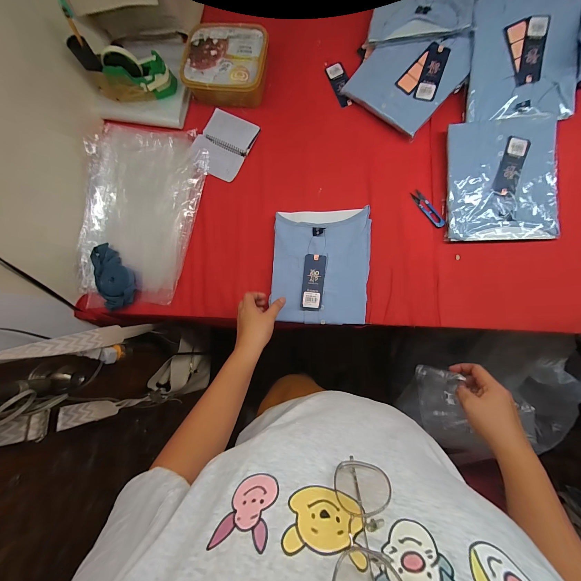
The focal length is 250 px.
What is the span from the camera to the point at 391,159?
58.2 cm

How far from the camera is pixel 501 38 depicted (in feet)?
1.742

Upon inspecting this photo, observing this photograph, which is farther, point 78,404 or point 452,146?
point 452,146

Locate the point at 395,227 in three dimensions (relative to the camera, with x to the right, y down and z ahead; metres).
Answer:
(0.244, -0.145, 0.576)

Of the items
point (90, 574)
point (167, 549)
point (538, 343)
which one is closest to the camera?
point (167, 549)

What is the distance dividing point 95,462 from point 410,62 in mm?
1161

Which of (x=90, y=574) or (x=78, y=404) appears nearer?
(x=90, y=574)

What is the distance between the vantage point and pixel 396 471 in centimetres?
23.5

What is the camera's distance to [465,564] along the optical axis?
16.7 centimetres

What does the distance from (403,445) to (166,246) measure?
639mm

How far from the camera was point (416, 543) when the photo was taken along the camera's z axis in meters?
0.178

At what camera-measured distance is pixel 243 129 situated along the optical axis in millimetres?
639

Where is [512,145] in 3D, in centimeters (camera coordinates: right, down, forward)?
(46.7, -30.5, 52.5)

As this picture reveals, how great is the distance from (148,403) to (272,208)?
2.011 feet

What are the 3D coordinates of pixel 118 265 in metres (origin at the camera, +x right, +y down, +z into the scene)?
(-0.445, -0.066, 0.645)

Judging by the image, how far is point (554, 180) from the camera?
1.716ft

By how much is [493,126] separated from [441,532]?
71.2 centimetres

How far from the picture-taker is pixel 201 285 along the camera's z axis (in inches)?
24.25

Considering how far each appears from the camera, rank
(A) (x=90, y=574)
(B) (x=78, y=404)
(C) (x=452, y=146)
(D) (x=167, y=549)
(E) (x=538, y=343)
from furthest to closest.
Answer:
(E) (x=538, y=343) → (C) (x=452, y=146) → (B) (x=78, y=404) → (A) (x=90, y=574) → (D) (x=167, y=549)

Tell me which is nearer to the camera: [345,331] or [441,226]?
[441,226]

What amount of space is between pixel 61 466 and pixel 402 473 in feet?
2.088

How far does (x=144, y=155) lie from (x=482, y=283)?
2.864ft

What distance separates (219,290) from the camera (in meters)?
0.604
